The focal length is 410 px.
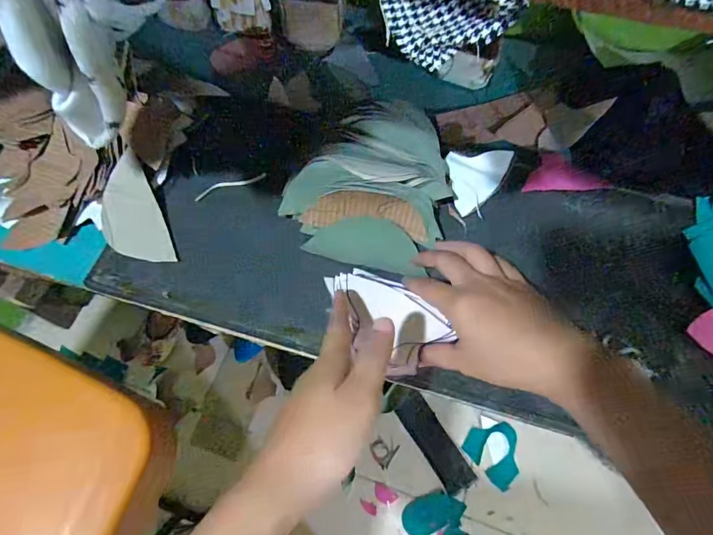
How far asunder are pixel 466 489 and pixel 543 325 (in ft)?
2.417

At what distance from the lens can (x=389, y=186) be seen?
13.35 inches

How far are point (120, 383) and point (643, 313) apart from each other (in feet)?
3.285

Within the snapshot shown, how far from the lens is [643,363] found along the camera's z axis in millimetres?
325

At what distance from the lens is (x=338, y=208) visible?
1.180 feet

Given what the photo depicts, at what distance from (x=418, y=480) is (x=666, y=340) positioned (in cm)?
64.6

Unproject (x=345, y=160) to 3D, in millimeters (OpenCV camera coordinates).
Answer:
(-9, -87, 334)

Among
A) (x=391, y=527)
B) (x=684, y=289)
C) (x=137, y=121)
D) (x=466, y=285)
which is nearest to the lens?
(x=466, y=285)

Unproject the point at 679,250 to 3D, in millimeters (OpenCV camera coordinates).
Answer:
(287, -15, 364)

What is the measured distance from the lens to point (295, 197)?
1.212ft

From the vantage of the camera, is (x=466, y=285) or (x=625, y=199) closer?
(x=466, y=285)

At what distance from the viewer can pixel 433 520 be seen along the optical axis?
2.664 ft

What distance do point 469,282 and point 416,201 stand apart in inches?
3.94

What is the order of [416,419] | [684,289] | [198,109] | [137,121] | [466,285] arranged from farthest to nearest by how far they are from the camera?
[416,419]
[198,109]
[137,121]
[684,289]
[466,285]

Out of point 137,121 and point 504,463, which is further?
point 504,463

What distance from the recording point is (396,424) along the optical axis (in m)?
0.893

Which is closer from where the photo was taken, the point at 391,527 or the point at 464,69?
the point at 464,69

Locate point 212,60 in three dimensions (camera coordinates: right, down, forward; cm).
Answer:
(-16.8, -24.2, 48.3)

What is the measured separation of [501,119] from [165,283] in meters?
0.387

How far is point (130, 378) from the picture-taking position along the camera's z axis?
3.058ft

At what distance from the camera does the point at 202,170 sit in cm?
41.0

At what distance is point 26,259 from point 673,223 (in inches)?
23.93

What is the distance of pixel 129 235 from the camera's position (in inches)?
14.64
